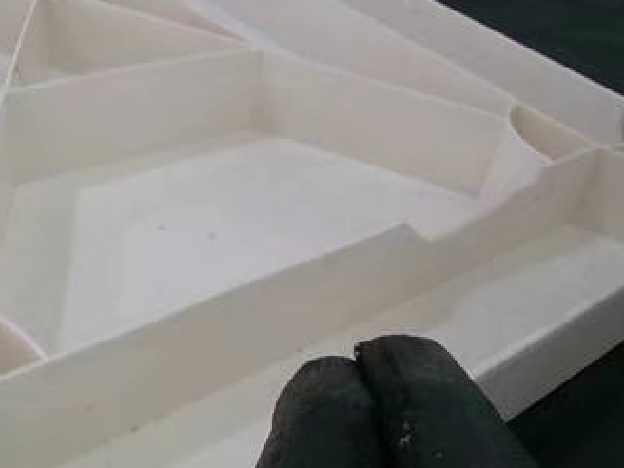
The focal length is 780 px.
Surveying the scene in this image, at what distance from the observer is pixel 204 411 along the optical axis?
162 mm

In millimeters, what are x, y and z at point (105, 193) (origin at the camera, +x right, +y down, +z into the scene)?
(-62, -12, 234)

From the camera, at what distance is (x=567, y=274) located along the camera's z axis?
22.9 cm

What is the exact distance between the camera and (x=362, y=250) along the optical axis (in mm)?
187

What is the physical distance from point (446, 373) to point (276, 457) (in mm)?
23

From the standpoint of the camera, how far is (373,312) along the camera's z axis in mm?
194

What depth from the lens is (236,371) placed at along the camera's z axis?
0.17m

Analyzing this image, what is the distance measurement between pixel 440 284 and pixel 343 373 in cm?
12.9

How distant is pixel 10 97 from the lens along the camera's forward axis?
21.7 centimetres

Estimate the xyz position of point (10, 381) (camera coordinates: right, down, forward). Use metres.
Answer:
(-0.053, 0.026, 0.135)

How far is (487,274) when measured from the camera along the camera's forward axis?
220mm

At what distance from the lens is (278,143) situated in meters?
0.28

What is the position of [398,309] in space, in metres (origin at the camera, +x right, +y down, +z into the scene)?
(0.022, 0.020, 0.200)

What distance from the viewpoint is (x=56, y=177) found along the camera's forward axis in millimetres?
234
